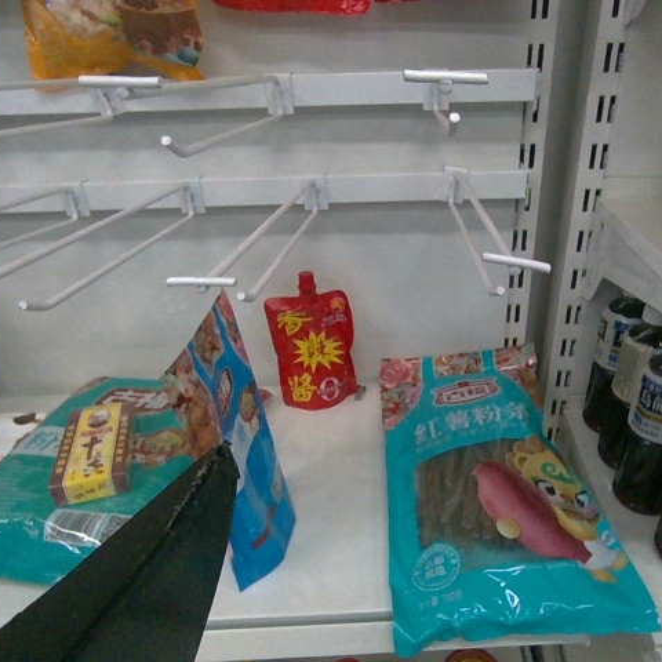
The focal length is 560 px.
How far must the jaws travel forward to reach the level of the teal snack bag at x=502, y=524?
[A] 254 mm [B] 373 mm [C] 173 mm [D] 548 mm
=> [A]
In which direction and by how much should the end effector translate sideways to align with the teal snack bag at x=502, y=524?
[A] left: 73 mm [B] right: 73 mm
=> [B]
